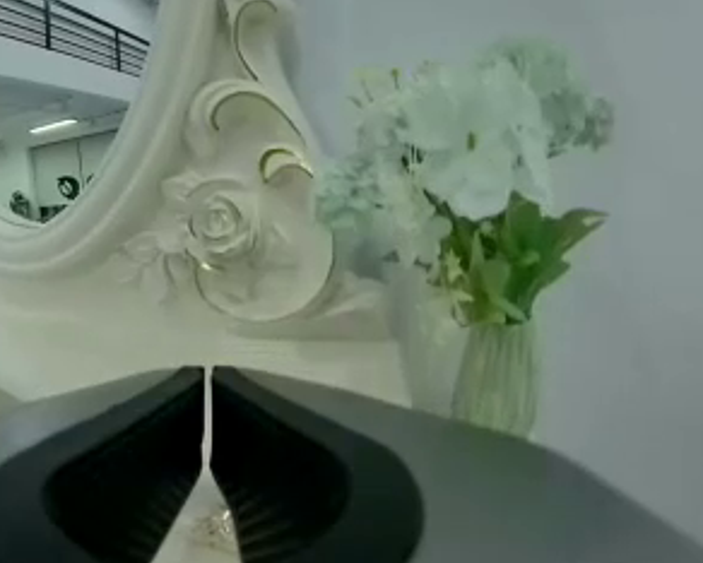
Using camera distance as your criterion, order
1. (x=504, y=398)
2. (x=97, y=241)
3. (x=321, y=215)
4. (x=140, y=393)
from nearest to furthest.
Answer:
(x=140, y=393) < (x=321, y=215) < (x=504, y=398) < (x=97, y=241)

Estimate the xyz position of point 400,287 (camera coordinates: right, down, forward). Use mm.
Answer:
(37, 5, 293)

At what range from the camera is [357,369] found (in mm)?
259

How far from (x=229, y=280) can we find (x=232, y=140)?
4.29 inches

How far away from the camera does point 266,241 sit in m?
0.26

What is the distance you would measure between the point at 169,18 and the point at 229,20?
0.163 ft

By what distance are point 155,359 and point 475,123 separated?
268mm

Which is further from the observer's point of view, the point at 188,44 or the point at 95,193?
the point at 95,193

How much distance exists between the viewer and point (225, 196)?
242mm

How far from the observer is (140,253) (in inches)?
10.83

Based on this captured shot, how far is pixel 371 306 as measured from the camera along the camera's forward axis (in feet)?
0.91

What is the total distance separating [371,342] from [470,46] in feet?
0.76

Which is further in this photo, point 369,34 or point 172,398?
point 369,34

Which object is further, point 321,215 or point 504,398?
point 504,398

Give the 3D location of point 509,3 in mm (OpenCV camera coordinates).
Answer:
(140, -198, 240)

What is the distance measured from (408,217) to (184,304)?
21.8 centimetres

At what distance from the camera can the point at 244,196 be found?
0.25 m

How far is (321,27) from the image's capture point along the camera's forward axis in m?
0.24

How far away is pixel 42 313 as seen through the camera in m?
0.30

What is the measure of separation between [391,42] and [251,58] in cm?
10.8

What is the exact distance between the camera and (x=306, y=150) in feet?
0.79

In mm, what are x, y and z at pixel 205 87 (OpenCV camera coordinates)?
(-100, -141, 224)

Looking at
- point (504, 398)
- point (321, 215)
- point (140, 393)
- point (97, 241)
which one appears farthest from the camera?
point (97, 241)
